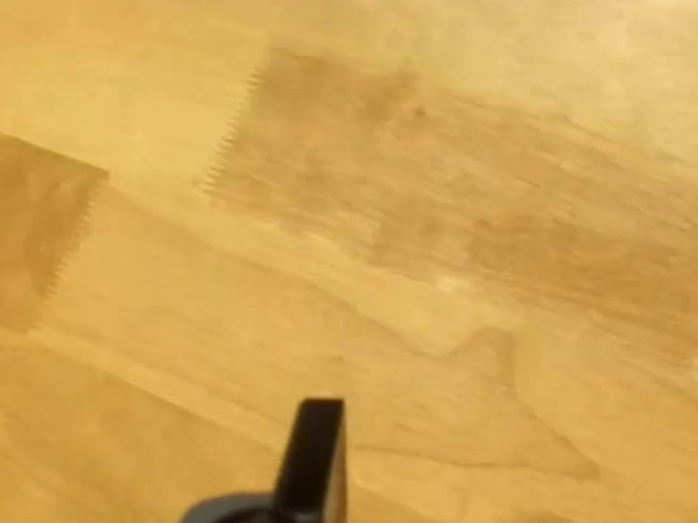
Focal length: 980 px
Query: Relative to the camera, is pixel (543, 339) farther off than pixel (115, 243)? Answer in JSON.
Result: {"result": false}
Query: Give me the range from the camera to pixel (566, 359). (Unit: cm) Answer in JSON.
Result: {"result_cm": 33.3}
Query: How far back from the lens is pixel (555, 295), in cm? Answer in JSON.
Result: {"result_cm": 34.0}
Query: Tell me how far into the scene pixel (413, 26) sits, measured from the camera. (Unit: cm) Answer in JSON.
Result: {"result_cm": 38.7}
